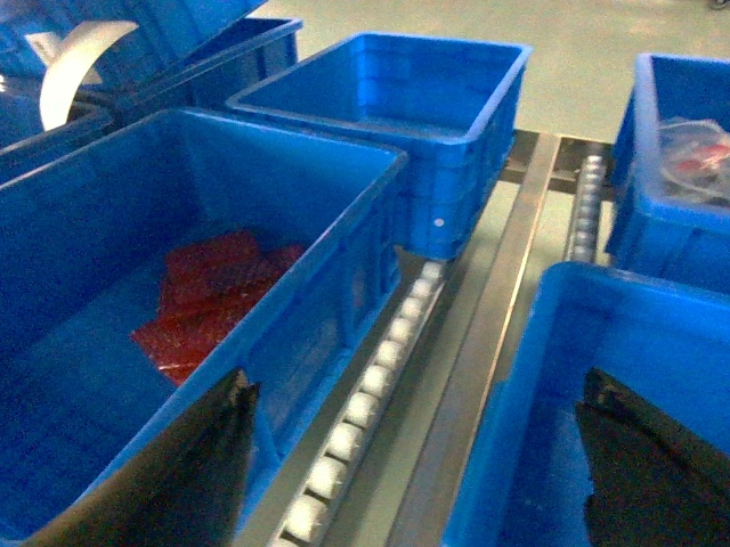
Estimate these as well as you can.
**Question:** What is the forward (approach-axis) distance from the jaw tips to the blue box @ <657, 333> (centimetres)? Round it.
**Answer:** 19 centimetres.

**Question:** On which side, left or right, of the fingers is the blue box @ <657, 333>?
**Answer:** Right.

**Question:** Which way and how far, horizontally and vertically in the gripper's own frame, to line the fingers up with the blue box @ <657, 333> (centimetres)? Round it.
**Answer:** Right 20 centimetres / down 13 centimetres.

